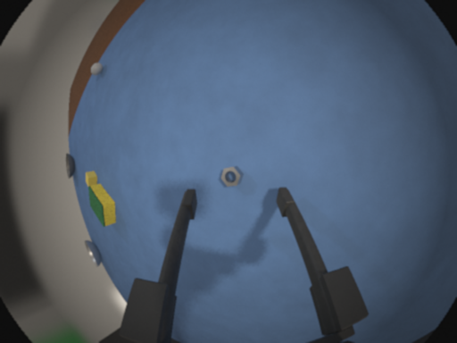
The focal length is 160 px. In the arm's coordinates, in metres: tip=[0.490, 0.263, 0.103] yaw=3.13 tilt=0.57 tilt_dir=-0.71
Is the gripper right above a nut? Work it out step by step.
Nut: at (228, 178)
Spot straight below the gripper: (247, 188)
Error right in the image ~ -0.021 m
Error up in the image ~ 0.011 m
Image right, in the arm's axes = (cos(yaw), sin(yaw)) = (cos(3.13), sin(3.13)) = (-1.000, 0.012)
Image up, in the arm's axes = (-sin(yaw), cos(yaw)) = (-0.012, -1.000)
Move = error right * image right + error up * image up = -0.021 * (-1.000, 0.012) + 0.011 * (-0.012, -1.000) = (0.021, -0.011) m
New position = tip + move = (0.490, 0.263) + (0.021, -0.011) = (0.511, 0.252) m
Length of the move = sqrt(0.021**2 + (-0.011)**2) = 0.024 m
Lined up (within 0.02 m)? 0.024 >= 0.02, so no
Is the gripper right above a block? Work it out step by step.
Block: at (91, 178)
Spot straight below the gripper: (247, 188)
Error right in the image ~ -0.442 m
Error up in the image ~ -0.022 m, after correcting for the viewing angle (in raw pixels, the point is above the landing spot)
Image right, in the arm's axes = (cos(yaw), sin(yaw)) = (cos(3.13), sin(3.13)) = (-1.000, 0.012)
Image up, in the arm's axes = (-sin(yaw), cos(yaw)) = (-0.012, -1.000)
Move = error right * image right + error up * image up = -0.442 * (-1.000, 0.012) + (-0.022) * (-0.012, -1.000) = (0.442, 0.017) m
New position = tip + move = (0.490, 0.263) + (0.442, 0.017) = (0.932, 0.280) m
Length of the move = sqrt(0.442**2 + 0.017**2) = 0.442 m
Lined up (within 0.02 m)? 0.442 >= 0.02, so no
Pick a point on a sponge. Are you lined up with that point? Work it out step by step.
Sponge: at (102, 204)
Spot straight below the gripper: (247, 188)
Error right in the image ~ -0.326 m
Error up in the image ~ -0.073 m
Image right, in the arm's axes = (cos(yaw), sin(yaw)) = (cos(3.13), sin(3.13)) = (-1.000, 0.012)
Image up, in the arm's axes = (-sin(yaw), cos(yaw)) = (-0.012, -1.000)
Move = error right * image right + error up * image up = -0.326 * (-1.000, 0.012) + (-0.073) * (-0.012, -1.000) = (0.327, 0.069) m
New position = tip + move = (0.490, 0.263) + (0.327, 0.069) = (0.817, 0.332) m
Length of the move = sqrt(0.327**2 + 0.069**2) = 0.334 m
Lined up (within 0.02 m)? 0.334 >= 0.02, so no
